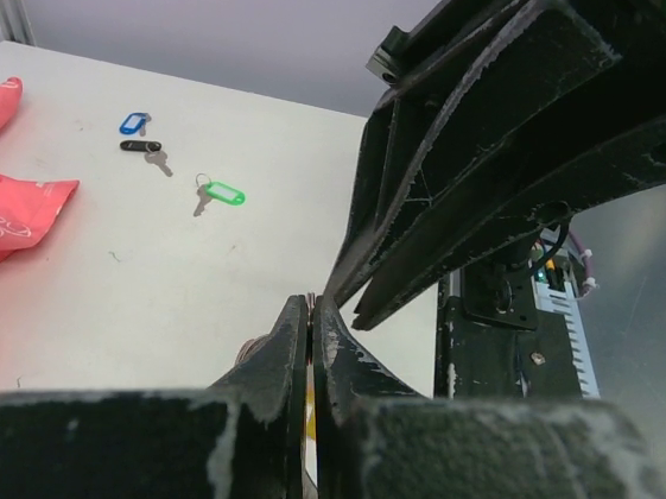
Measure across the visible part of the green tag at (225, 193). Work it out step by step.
Actual size ~ 4.9 cm
Edges: (205, 185), (244, 201)
Size in the image = sqrt((244 - 205)**2 + (201 - 185)**2) = 42 px
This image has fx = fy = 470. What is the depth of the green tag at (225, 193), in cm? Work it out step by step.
Depth = focal length * actual size / size in the image = 470 * 4.9 / 42 = 54.8 cm
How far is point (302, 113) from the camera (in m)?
0.67
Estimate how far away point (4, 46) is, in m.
0.71
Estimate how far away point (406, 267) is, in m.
0.16
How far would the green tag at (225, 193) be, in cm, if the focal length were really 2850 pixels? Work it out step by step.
Depth = focal length * actual size / size in the image = 2850 * 4.9 / 42 = 332.5 cm
